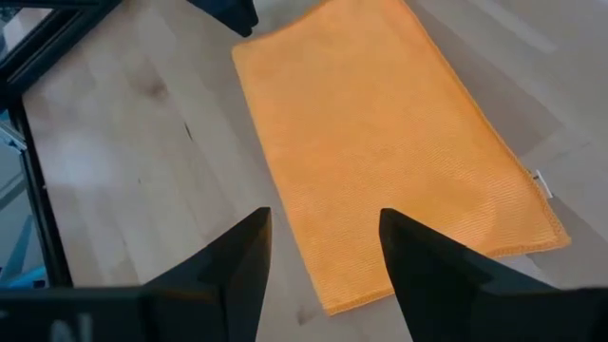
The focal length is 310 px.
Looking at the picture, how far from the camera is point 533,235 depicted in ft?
0.788

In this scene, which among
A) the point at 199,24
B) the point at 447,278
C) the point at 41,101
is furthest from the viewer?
the point at 41,101

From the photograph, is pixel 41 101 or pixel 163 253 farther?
pixel 41 101

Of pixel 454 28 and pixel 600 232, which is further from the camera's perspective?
pixel 454 28

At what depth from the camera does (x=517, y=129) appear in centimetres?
26.2

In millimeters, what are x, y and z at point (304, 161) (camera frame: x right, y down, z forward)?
(1, -12, 320)

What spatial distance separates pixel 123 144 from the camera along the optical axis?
41.3 cm

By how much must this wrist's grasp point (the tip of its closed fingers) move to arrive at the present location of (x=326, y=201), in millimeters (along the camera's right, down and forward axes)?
(12, 10, 192)

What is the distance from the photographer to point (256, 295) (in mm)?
81

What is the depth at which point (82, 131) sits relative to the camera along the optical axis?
17.61 inches

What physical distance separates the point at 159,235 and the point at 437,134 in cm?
32.1

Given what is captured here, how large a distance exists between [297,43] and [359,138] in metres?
0.143

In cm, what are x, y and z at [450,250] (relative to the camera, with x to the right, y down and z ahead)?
(3.6, 1.9, 7.4)

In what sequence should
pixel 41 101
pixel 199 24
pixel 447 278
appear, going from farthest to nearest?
pixel 41 101 > pixel 199 24 > pixel 447 278

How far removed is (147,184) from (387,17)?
0.342 meters

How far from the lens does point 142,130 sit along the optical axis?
0.407 metres

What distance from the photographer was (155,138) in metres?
0.396

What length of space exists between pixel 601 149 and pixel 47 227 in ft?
2.042

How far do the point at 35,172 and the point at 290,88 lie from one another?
416mm

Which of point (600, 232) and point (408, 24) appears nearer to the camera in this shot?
point (600, 232)

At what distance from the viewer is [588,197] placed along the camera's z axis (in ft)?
0.770

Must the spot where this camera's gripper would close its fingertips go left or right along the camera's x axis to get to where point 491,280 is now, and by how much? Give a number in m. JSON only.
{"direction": "right", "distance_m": 0.027}

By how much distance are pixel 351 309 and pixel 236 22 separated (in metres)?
0.298

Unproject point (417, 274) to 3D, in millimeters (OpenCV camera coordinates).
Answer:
(30, 27, 80)

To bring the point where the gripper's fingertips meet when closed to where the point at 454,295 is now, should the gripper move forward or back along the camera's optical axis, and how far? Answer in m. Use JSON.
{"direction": "back", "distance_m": 0.044}

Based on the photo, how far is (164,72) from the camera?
1.376ft

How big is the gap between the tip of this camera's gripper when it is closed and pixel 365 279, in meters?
0.186
